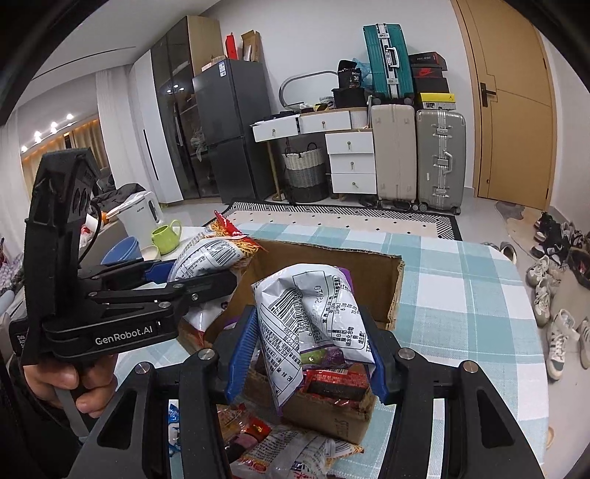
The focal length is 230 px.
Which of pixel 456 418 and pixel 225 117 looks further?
pixel 225 117

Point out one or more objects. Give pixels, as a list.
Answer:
- red packet (336, 385)
- box (390, 294)

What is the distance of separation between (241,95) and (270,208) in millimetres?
1396

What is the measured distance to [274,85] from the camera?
2.228 metres

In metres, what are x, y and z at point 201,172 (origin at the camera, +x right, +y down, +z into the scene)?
(-1.555, -1.246, 2.971)

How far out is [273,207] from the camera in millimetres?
2333

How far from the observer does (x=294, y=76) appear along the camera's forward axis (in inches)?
80.60

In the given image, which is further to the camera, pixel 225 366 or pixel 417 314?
pixel 417 314

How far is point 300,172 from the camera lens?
6.966 feet

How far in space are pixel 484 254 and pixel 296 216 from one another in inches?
66.80

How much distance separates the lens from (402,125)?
1.394 meters

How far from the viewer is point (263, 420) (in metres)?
0.201

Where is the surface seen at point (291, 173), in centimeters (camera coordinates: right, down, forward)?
(-13.8, -83.2, 218.6)

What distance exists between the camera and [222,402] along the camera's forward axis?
0.205ft

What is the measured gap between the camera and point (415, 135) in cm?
139.9

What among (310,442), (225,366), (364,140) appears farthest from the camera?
(364,140)

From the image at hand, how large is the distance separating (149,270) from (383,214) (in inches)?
69.46

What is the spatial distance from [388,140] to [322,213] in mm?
837
